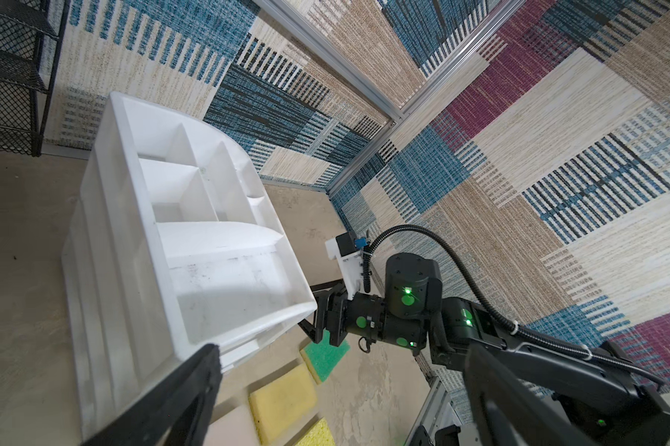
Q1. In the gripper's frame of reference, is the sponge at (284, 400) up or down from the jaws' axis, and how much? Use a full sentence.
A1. The gripper's vertical error to the sponge at (284, 400), expressed in its own frame, is 0.359 metres down.

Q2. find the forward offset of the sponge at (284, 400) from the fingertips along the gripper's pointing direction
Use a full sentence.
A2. The gripper's remaining advance to be level with the sponge at (284, 400) is 0.181 metres.

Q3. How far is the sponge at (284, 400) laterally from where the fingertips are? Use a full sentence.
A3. Compared with the fingertips, the sponge at (284, 400) sits off to the side by 0.103 metres to the left.

